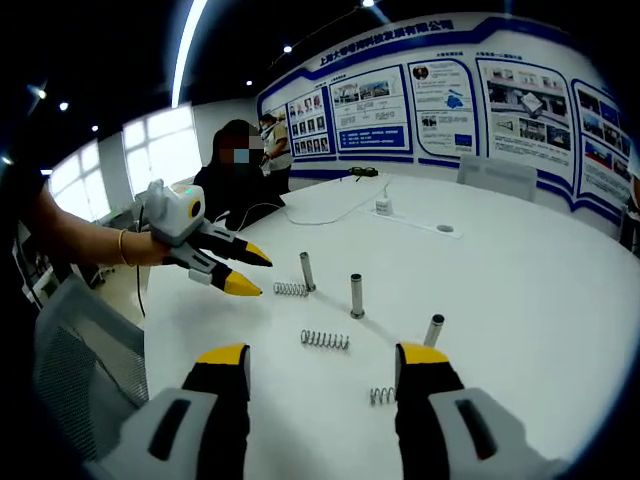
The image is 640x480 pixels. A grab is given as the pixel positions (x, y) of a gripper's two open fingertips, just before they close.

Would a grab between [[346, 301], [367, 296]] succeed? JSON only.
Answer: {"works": true}

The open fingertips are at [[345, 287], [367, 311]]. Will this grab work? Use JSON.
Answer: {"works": true}

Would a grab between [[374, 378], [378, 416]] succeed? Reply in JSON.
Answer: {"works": true}

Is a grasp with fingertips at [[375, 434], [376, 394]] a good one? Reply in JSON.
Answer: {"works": false, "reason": "finger_hits_object"}

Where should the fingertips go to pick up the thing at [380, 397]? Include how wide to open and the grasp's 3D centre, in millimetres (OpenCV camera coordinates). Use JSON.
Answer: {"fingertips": [[378, 377], [381, 417]], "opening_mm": 42, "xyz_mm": [49, 130, 145]}

